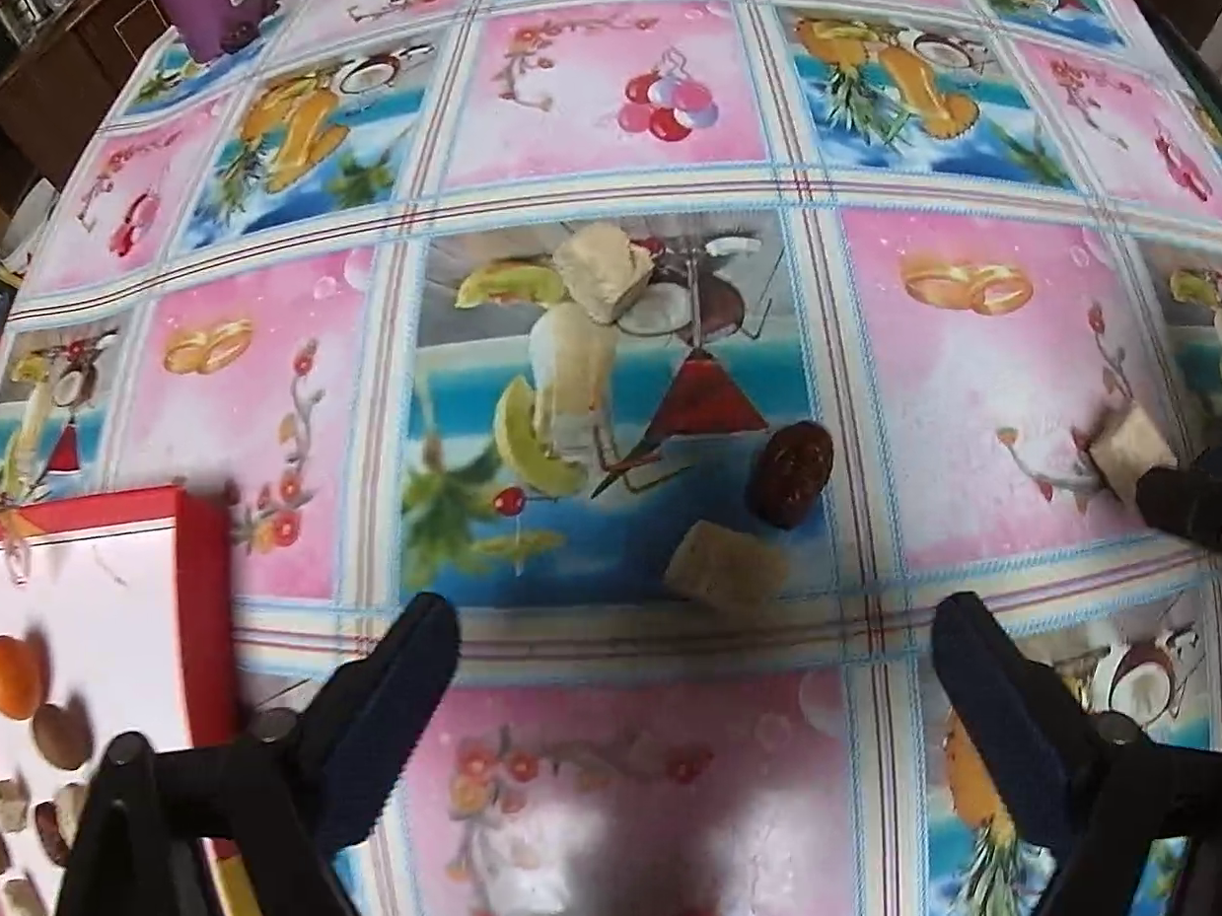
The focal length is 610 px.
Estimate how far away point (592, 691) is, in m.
0.15
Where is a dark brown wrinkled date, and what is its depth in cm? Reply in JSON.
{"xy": [792, 472], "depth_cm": 15.5}
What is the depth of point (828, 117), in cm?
21.8
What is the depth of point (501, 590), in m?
0.16
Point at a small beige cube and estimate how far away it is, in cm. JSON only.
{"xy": [1128, 451], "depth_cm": 15.4}
